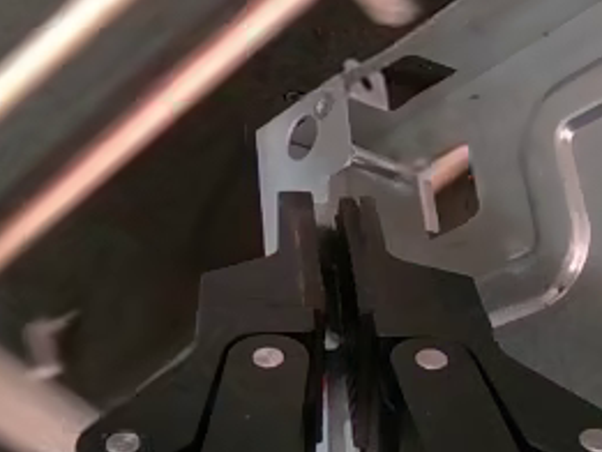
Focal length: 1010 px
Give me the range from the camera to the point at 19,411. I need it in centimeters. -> Roughly 56.7 cm from the viewpoint.
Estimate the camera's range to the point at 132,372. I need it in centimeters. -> Approximately 128.2 cm.
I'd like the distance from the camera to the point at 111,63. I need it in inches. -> The camera is 35.7 in from the point at 111,63.
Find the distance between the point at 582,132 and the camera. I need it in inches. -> 7.8 in.
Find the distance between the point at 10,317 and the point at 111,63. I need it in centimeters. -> Close to 75.4 cm.
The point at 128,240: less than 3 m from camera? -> Yes.
